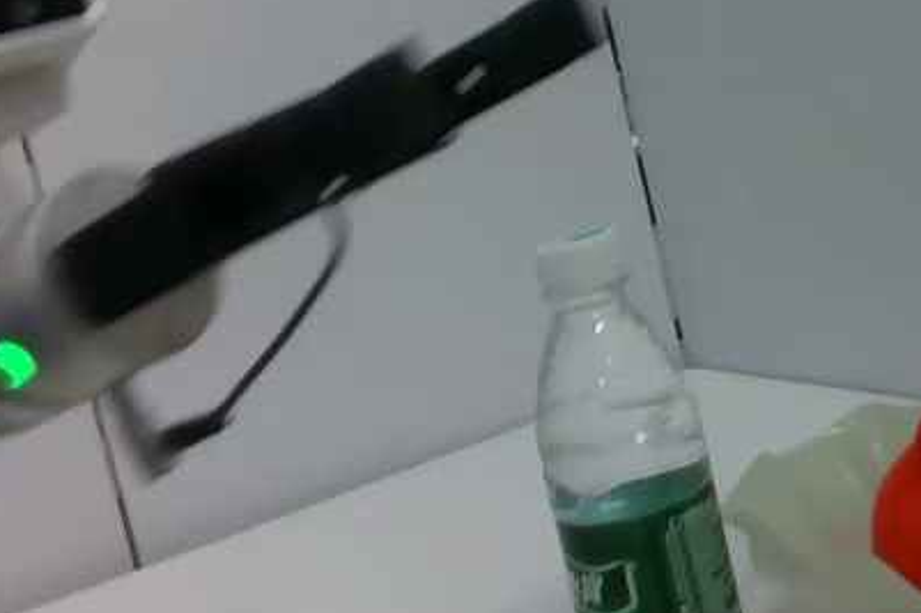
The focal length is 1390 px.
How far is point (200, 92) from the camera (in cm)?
89.0
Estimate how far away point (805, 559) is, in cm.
54.2
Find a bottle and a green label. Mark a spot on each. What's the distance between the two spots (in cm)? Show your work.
Bottle: pixel (618, 432), depth ≈ 48.9 cm
Green label: pixel (651, 579), depth ≈ 48.9 cm
Gap in the image plane ≈ 5.2 cm
Depth gap = 48.9 - 48.9 = 0.0 cm
Distance = √(gap in the image plane² + depth gap²) = √(5.2² + 0.0²) = 5.2 cm
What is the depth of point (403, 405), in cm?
95.8
